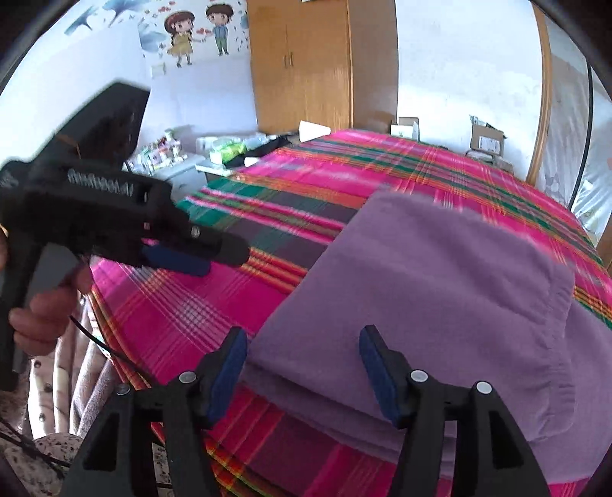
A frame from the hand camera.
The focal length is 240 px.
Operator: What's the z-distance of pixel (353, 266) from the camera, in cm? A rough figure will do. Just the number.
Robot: 16
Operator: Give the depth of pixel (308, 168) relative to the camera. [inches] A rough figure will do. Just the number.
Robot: 14
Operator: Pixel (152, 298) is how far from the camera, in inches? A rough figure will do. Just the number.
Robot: 7
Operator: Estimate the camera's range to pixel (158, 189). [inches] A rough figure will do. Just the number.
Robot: 3
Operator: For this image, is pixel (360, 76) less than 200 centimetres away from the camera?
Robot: yes
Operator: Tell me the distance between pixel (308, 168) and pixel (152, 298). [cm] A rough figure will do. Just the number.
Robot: 30
